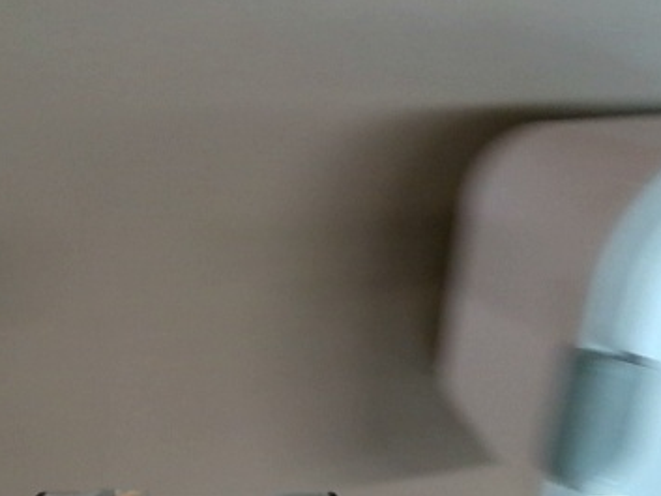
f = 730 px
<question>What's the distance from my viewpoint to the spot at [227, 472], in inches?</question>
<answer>About 18 inches</answer>
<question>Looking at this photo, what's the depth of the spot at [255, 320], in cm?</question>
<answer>About 42 centimeters</answer>
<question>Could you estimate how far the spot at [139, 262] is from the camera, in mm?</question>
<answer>About 376 millimeters</answer>
